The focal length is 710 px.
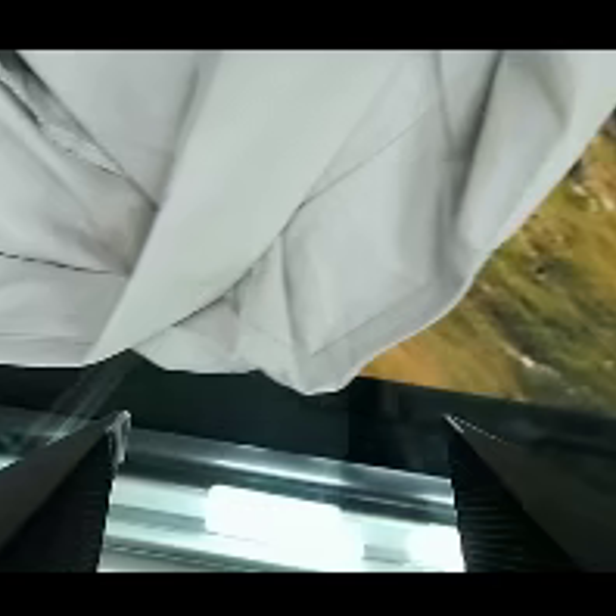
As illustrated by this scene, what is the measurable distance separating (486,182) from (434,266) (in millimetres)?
36

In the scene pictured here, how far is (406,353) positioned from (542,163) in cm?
9.0

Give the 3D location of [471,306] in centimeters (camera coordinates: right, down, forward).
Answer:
(6.6, 0.0, 29.4)

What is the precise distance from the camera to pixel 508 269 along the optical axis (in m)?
0.29

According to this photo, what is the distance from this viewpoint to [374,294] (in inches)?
11.32

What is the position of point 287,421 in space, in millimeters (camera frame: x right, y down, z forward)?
(-9, 50, 310)

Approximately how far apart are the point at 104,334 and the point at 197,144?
85 mm

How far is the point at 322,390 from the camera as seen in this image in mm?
298

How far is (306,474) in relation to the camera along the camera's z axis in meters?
0.32

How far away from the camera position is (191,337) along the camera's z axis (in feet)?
0.97

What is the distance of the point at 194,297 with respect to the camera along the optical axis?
11.26 inches

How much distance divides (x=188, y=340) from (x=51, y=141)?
9.5 cm

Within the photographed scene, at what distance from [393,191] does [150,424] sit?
145 millimetres

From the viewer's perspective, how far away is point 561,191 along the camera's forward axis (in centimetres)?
28.1

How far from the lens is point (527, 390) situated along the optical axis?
12.04 inches

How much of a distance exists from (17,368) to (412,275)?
17.6 cm

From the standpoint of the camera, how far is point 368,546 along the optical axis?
1.053 feet

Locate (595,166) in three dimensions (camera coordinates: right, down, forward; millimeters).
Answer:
(109, -53, 280)
